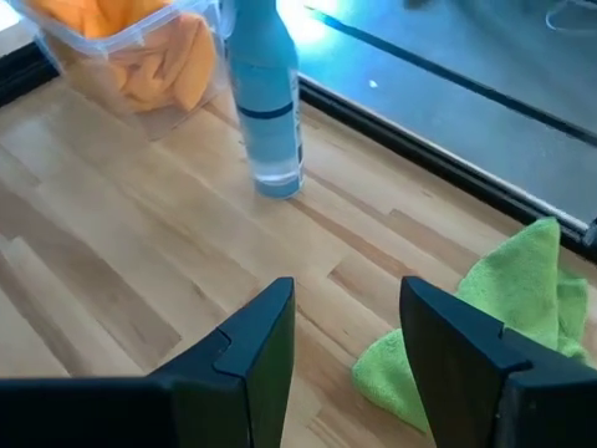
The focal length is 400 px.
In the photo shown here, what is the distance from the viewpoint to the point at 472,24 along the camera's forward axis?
2.16 m

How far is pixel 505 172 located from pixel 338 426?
1.52m

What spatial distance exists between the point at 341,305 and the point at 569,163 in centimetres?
162.7

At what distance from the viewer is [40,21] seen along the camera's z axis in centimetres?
43.9

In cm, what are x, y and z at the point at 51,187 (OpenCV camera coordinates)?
(-29.6, -4.4, 49.4)

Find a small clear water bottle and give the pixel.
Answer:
(264, 112)

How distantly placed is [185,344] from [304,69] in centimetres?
186.2

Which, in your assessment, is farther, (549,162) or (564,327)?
(549,162)

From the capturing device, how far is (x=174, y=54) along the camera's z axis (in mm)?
484

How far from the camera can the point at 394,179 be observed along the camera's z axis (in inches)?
18.67

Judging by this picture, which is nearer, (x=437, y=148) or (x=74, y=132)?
(x=437, y=148)

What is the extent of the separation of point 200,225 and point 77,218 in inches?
5.63

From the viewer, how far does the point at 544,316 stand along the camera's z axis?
338mm

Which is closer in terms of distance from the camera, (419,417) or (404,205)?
(419,417)

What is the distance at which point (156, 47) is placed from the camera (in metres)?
0.45

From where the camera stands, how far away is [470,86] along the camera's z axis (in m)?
1.88

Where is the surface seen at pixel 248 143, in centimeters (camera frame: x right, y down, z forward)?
(-4.9, -7.9, 40.3)

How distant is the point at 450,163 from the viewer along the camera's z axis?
47.1 cm
